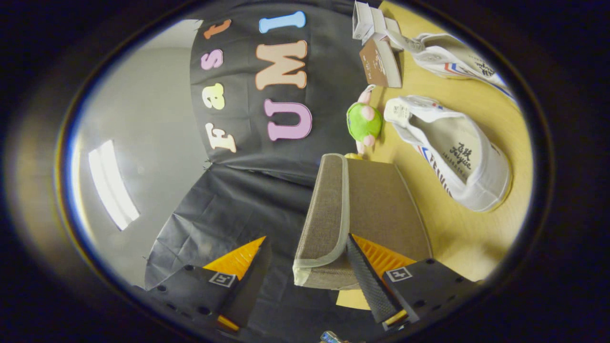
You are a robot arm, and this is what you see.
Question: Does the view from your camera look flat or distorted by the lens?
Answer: Distorted, with a fisheye curve.

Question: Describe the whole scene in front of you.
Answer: I see a light wooden surface partly covered by black material, with colourful letters laid out on the black part. A grey-brown fabric box sits near my two black and orange gripper fingers, and a pair of white shoes, a green and pink toy and some small boxes are nearby. A shiny grey area with a bright light reflection lies to one side.

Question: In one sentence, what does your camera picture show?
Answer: It shows my gripper fingers at a grey-brown fabric box, with colourful letters on black material, white shoes and a few small items around it.

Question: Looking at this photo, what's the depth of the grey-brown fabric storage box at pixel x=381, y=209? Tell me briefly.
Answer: From the lens, the grey-brown fabric storage box at pixel x=381, y=209 is about 191mm away.

